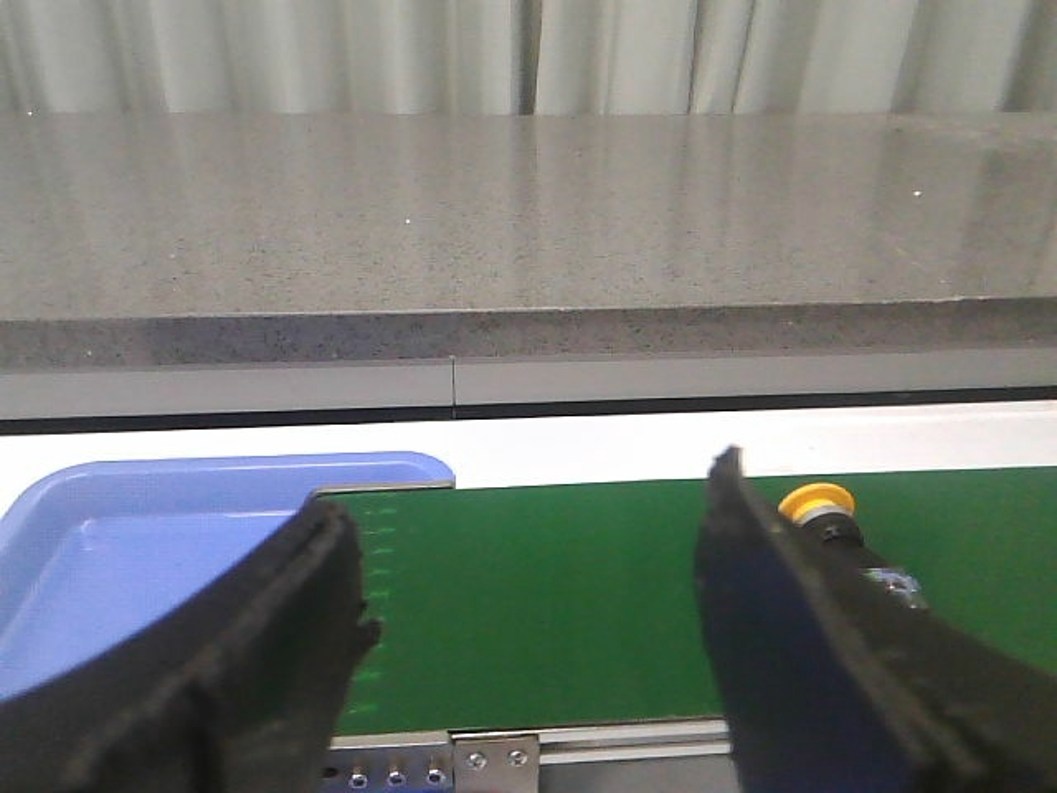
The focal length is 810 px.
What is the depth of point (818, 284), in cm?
62.2
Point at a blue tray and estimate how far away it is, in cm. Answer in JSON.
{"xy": [108, 544], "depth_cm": 48.9}
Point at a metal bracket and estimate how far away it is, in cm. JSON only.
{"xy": [492, 764], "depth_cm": 32.7}
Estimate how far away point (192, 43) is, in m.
1.048
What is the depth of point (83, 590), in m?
0.456
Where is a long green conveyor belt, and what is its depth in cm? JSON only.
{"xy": [537, 607], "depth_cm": 37.1}
